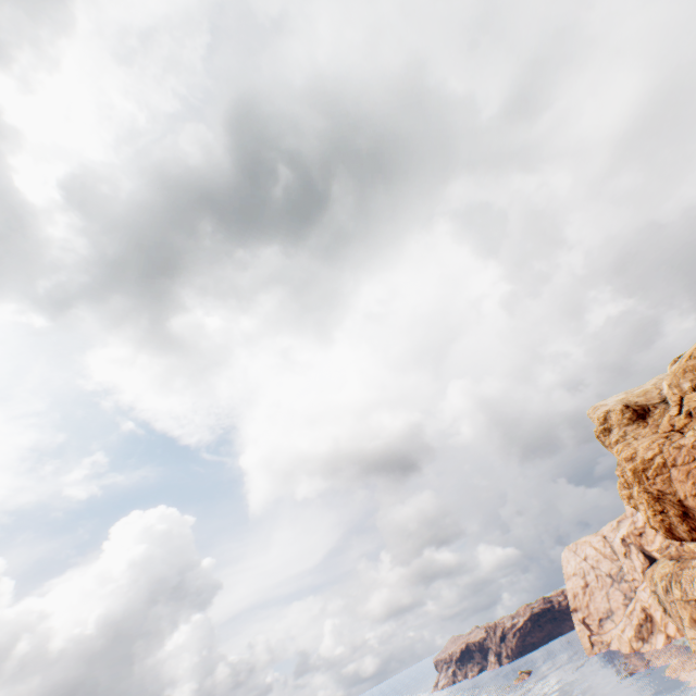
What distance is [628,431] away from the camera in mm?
57562

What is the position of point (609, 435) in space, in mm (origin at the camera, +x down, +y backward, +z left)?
(15259, -60656, -45587)

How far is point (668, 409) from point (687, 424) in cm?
742

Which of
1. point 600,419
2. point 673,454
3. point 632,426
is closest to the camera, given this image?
point 673,454

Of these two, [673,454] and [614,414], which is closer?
[673,454]

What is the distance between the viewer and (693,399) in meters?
49.6

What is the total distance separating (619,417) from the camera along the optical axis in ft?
195

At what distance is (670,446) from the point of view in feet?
151

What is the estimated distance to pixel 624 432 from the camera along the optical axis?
57.9 m

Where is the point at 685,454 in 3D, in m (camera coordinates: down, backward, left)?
(13.43, -44.09, -42.78)

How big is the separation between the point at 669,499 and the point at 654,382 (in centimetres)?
2542

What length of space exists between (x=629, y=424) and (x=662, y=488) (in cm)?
1436

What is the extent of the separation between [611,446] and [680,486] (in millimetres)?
16310

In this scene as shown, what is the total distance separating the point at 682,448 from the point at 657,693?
6658 cm

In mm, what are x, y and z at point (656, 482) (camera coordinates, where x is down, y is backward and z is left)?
(17934, -46469, -41168)

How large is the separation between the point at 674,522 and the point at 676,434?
11.6 metres

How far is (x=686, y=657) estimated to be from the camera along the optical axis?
7906cm

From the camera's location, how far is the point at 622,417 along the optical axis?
58875 millimetres

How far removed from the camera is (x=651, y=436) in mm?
51719

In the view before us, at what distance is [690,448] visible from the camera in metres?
43.4

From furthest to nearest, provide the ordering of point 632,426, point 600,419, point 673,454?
point 600,419 > point 632,426 > point 673,454
